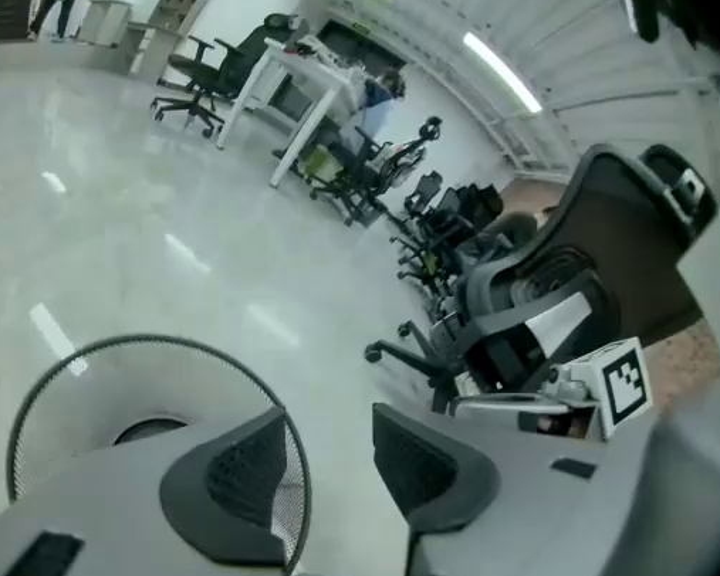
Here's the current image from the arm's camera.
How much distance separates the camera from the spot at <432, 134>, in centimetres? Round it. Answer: Roughly 150 cm from the viewpoint.
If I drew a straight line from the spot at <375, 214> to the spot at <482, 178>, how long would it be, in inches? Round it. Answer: 123 in
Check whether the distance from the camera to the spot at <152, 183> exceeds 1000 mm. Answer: no
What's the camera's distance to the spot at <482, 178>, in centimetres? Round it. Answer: Roughly 377 cm from the viewpoint.
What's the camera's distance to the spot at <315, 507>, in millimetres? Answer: Estimated at 297 mm.
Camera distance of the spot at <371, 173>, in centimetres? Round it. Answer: 153 cm, roughly.
